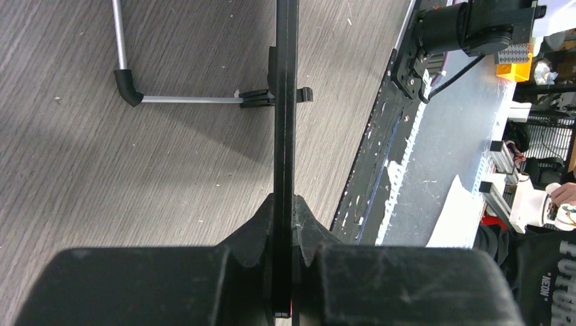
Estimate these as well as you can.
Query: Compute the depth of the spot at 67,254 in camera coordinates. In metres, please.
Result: 0.035
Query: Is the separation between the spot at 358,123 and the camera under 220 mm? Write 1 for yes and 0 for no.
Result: 0
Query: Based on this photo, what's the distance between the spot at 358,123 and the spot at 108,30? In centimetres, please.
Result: 29.1
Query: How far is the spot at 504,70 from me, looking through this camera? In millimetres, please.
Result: 723
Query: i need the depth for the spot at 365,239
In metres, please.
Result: 0.427
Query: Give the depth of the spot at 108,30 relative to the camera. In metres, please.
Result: 0.197
